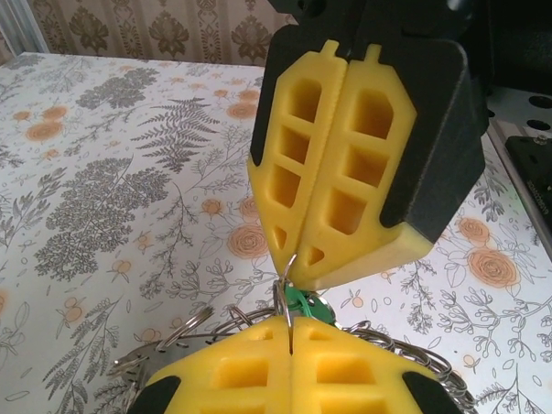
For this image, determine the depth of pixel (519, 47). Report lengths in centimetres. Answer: Looks like 8.3 cm.
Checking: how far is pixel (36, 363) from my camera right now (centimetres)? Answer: 23.7 cm from the camera.
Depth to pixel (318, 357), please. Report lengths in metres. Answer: I'd say 0.070 m.
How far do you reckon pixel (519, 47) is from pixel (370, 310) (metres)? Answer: Close to 0.213 m.
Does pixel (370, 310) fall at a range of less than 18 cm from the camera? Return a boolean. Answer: False
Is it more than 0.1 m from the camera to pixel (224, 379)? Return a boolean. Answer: False
